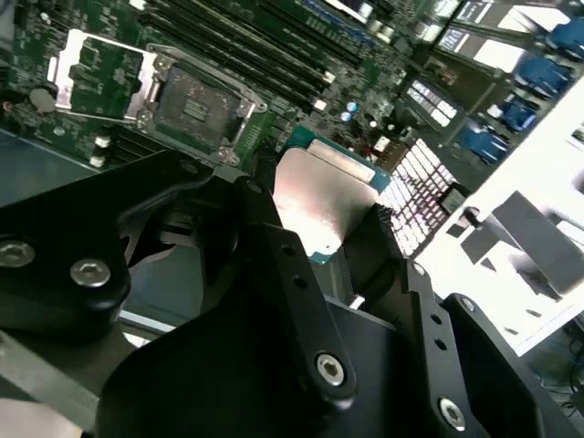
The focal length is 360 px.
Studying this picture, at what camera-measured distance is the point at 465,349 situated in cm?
10.0

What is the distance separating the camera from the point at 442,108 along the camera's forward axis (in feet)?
0.748

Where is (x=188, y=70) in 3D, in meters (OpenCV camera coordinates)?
(-0.081, -0.116, 0.285)

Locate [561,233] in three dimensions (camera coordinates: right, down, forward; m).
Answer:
(0.211, 0.012, 0.279)

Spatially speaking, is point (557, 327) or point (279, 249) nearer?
point (279, 249)

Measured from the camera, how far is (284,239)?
0.089m

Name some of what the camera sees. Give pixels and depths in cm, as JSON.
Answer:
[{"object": "cpu", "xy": [321, 203], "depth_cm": 14.4}]

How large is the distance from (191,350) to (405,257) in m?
0.085

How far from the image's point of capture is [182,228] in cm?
10.3

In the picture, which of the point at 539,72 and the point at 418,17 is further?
the point at 418,17

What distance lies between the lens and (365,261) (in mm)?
137

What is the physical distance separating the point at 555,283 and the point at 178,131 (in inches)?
12.53

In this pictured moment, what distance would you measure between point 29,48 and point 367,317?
12.94 inches

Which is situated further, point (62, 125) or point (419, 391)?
point (62, 125)

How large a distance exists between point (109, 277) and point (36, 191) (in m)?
0.259

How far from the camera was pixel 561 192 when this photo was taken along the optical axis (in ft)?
1.198

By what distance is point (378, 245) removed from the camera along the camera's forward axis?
134mm

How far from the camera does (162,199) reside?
0.093 m
